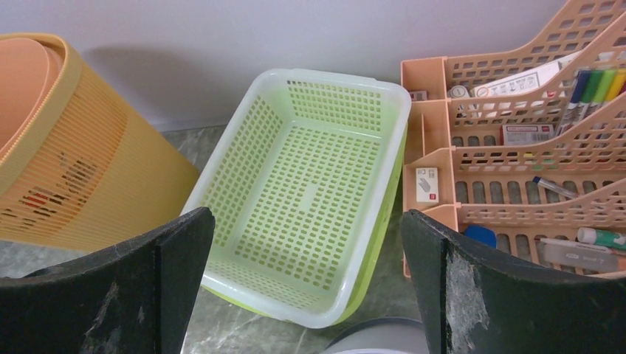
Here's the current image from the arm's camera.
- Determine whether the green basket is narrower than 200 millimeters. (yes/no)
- No.
